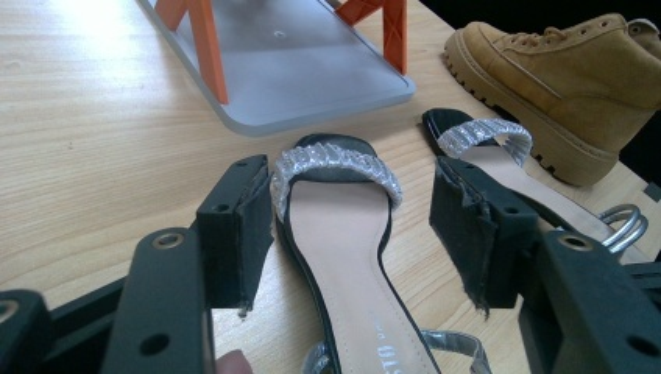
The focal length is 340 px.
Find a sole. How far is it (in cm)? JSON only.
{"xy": [579, 164], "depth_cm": 37.9}
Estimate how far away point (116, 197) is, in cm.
20.7
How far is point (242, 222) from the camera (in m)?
0.078
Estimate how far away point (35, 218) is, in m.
0.183
